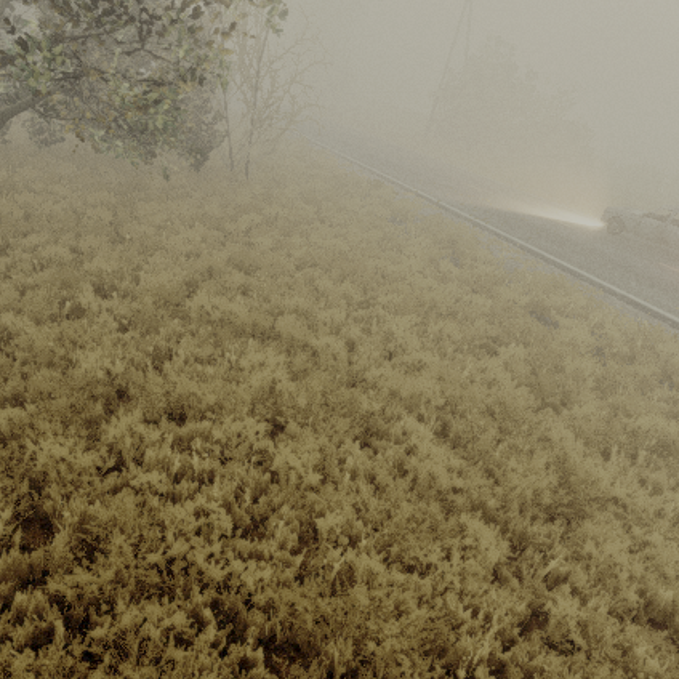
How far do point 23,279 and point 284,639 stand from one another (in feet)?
22.6

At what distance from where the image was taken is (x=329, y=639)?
13.1 feet

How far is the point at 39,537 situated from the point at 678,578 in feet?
19.9

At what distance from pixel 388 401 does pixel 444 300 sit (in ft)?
11.9

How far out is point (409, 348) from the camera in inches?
321

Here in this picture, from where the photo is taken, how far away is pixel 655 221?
17.9 meters

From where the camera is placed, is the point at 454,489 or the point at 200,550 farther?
the point at 454,489

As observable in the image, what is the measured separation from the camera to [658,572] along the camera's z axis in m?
5.39

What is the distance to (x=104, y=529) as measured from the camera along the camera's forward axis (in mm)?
4444

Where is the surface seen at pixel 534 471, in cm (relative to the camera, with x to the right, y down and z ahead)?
(204, 141, 579)

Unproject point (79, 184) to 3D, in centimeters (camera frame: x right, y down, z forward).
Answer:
(-714, -422, 1320)

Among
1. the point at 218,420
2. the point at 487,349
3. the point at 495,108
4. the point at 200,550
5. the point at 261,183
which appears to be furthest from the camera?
the point at 495,108

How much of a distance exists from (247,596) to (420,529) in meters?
1.78

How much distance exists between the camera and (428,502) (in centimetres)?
556

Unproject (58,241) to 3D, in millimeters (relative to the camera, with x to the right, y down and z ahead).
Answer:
(-5674, -1983, 9701)

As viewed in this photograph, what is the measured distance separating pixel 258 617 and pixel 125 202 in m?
10.6

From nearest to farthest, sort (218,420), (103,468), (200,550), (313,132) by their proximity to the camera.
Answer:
(200,550) → (103,468) → (218,420) → (313,132)

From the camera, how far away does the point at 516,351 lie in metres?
8.75

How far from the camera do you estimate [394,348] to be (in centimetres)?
832

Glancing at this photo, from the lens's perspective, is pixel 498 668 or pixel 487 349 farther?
pixel 487 349

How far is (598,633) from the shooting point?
4572mm
